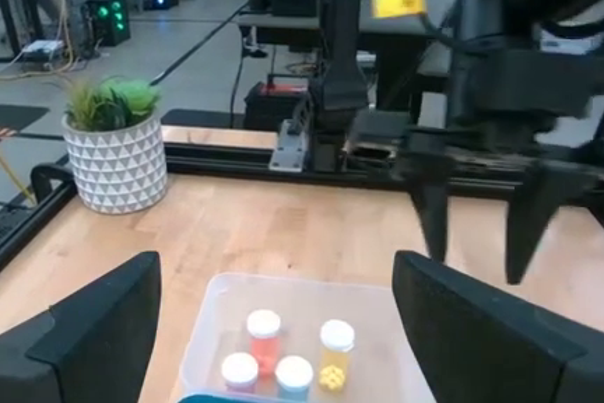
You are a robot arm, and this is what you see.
Q1. Lateral shift needed to align the end effector with the white cap @ column 339, row 335? Tell me briefly.
A1. From here, 0.070 m right.

Q2. What is the projected distance from the fingertips to the white cap @ column 339, row 335 along the approach direction? Tell me briefly.
A2. 0.205 m forward.

Q3. How much should the hand move up or down, in its own frame, to line up with the white cap @ column 339, row 335? Tell me briefly.
A3. Jog 0.174 m down.

